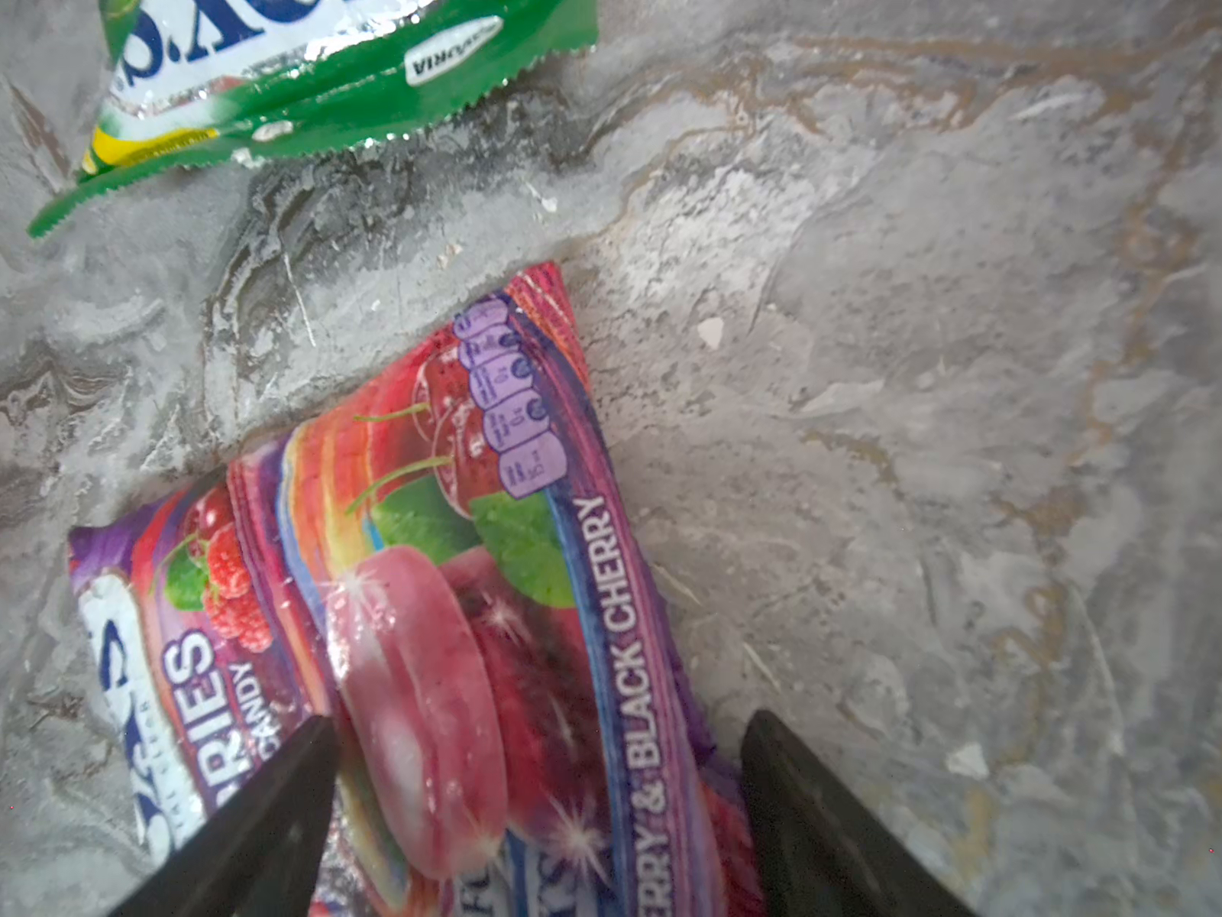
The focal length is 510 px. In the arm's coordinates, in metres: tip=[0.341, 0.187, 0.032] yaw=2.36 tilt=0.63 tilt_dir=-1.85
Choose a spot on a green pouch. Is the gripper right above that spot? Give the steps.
Green pouch: at (244, 81)
Spot straight below the gripper: (531, 742)
Gap right in the image ≈ -0.061 m
Gap up in the image ≈ 0.127 m
Image right, in the arm's axes = (cos(yaw), sin(yaw)) = (cos(2.36), sin(2.36)) = (-0.710, 0.704)
Image up, in the arm's axes = (-sin(yaw), cos(yaw)) = (-0.704, -0.710)
Move = gap right × image right + gap up × image up = -0.061 × (-0.710, 0.704) + 0.127 × (-0.704, -0.710) = (-0.046, -0.133) m
Target = tip + move = (0.341, 0.187) + (-0.046, -0.133) = (0.295, 0.054) m
Distance to move = √((-0.046)² + (-0.133)²) = 0.141 m
Lined up (within 0.02 m)? 0.141 ≥ 0.02, so no
